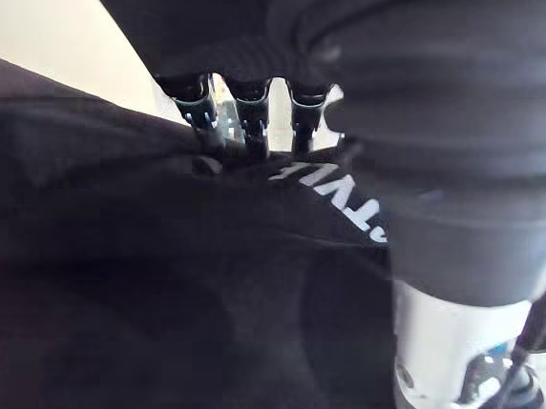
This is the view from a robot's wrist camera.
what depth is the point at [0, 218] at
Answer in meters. 0.137
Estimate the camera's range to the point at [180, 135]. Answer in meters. 0.199
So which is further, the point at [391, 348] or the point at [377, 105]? point at [391, 348]
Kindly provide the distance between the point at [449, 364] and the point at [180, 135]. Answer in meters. 0.189
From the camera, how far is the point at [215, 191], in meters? 0.168
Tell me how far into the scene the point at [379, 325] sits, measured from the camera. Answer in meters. 0.097
